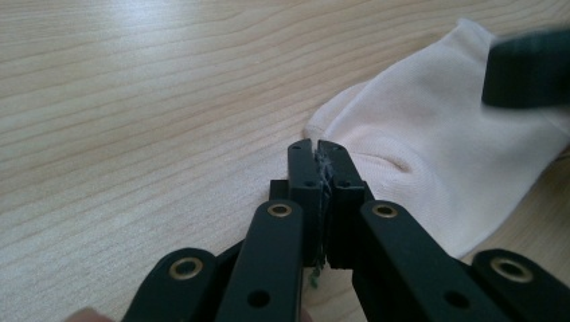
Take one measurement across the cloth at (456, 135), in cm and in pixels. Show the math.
Physical size: about 9.0 cm
Edges: (383, 72), (523, 193)
Size in the image = sqrt((523 - 383)^2 + (193 - 72)^2) = 185 px
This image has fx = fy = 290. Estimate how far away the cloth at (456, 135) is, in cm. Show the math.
Distance from the camera = focal length * physical size / size in the image = 290 * 9.0 / 185 = 14.1 cm
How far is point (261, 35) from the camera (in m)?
0.147
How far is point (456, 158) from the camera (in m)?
0.140
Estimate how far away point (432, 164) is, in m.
0.132
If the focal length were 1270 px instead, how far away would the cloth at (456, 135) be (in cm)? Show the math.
Distance from the camera = focal length * physical size / size in the image = 1270 * 9.0 / 185 = 61.8 cm
